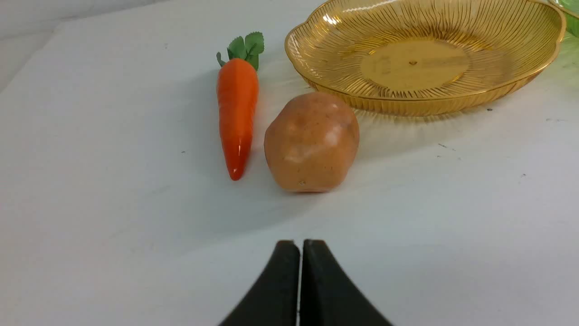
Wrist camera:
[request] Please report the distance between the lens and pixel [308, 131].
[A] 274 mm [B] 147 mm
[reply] [A]
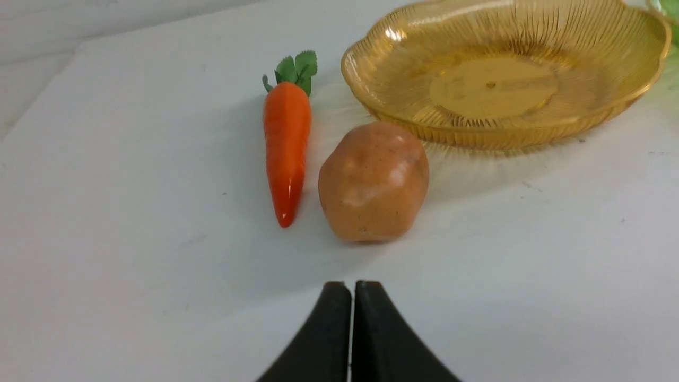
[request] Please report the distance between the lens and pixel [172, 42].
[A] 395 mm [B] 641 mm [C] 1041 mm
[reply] [B]
